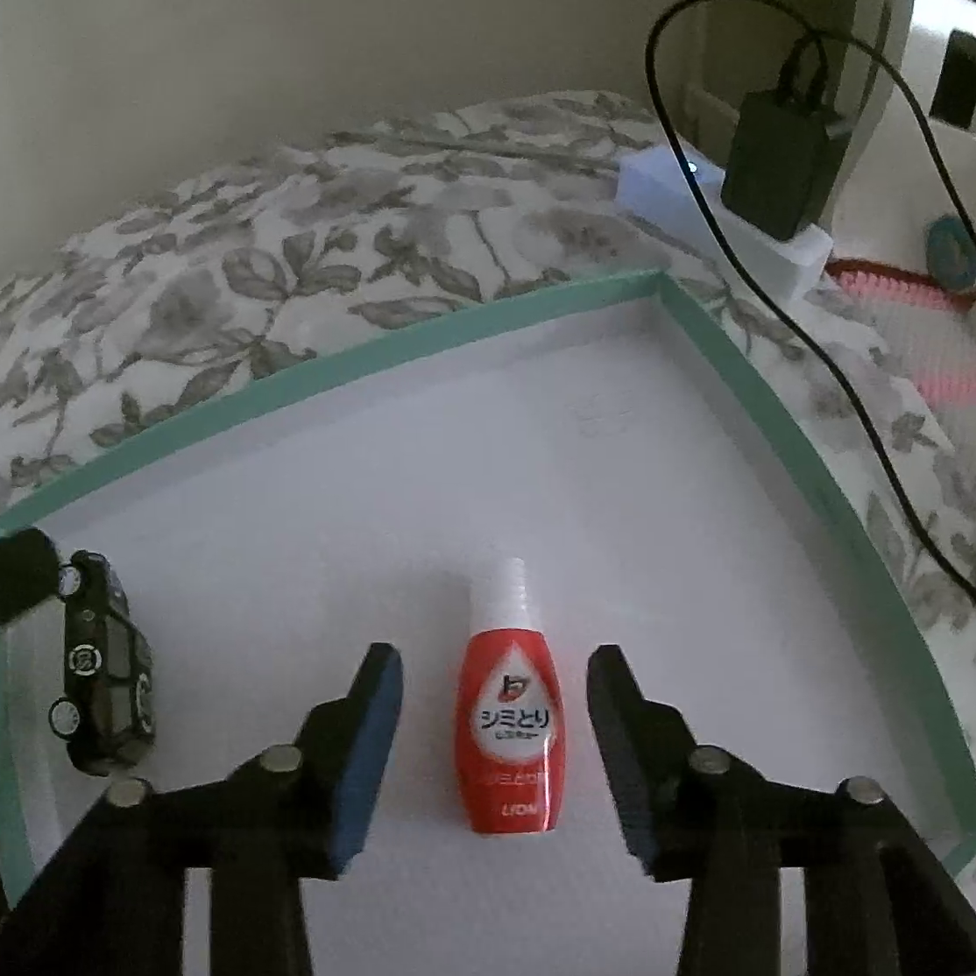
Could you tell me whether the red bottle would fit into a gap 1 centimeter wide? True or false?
false
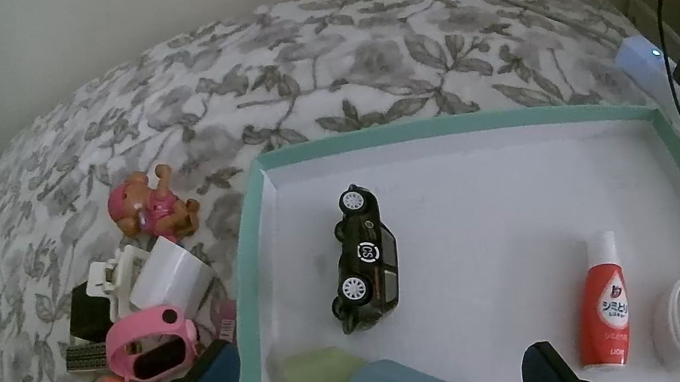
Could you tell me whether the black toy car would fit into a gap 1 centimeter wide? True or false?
false
